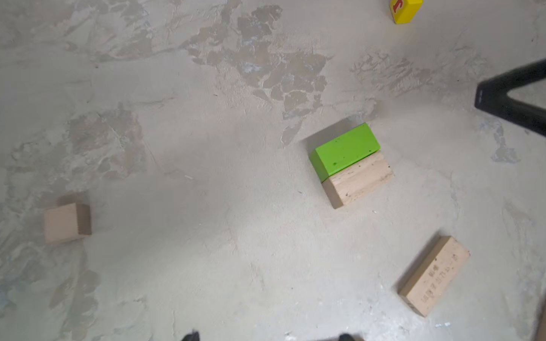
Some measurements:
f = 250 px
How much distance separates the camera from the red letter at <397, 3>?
Looks like 32.0 cm.
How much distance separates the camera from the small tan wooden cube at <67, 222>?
Looks like 23.0 cm.
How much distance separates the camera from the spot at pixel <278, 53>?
Looks like 31.0 cm.
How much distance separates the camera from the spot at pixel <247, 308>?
Looks like 23.8 cm.
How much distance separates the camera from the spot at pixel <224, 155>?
Looks like 27.5 cm.
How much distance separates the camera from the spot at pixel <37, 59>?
Looks like 29.1 cm.
